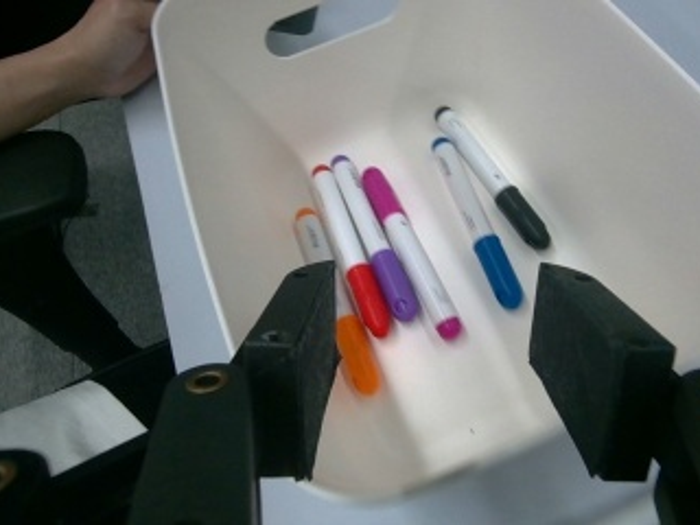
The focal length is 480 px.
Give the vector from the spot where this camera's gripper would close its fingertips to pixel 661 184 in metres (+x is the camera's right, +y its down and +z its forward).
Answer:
(0.118, -0.041, 0.085)

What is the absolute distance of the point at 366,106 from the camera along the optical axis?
0.339 m

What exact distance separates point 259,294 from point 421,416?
4.94 inches

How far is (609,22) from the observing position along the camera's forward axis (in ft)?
0.624

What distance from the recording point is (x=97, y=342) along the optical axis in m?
0.556

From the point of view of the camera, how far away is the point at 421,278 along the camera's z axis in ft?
0.936

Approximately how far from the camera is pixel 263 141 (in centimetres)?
32.3

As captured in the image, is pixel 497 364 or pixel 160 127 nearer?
pixel 497 364

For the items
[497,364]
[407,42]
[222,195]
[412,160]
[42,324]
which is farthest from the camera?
[42,324]

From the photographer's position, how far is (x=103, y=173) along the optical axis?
1.379 m

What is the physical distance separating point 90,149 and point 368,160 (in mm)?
1348

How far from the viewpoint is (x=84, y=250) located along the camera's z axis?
4.133 ft

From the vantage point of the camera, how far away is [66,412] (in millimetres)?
397

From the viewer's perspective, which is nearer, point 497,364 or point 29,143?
point 497,364

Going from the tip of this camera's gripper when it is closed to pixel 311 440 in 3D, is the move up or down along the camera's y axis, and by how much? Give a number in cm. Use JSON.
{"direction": "down", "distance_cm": 2.4}

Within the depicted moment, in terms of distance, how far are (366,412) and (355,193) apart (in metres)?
0.142

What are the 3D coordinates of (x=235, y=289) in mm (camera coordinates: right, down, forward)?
(-40, 10, 172)

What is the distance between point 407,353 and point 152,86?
336 mm

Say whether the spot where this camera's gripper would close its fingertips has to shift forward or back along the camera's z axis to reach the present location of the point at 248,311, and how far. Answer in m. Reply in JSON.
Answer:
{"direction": "forward", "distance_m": 0.062}

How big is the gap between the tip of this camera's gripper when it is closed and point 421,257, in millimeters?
183

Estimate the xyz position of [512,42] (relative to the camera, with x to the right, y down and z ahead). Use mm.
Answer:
(95, -128, 268)

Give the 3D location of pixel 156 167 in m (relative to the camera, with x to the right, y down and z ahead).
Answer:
(-0.154, -0.076, 0.393)

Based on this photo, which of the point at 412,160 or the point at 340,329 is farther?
the point at 412,160

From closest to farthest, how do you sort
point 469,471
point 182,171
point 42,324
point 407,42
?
point 469,471
point 182,171
point 407,42
point 42,324

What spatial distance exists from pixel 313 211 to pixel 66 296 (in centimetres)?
30.1

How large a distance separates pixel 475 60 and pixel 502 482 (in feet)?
0.847

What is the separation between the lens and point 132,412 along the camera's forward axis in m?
0.398
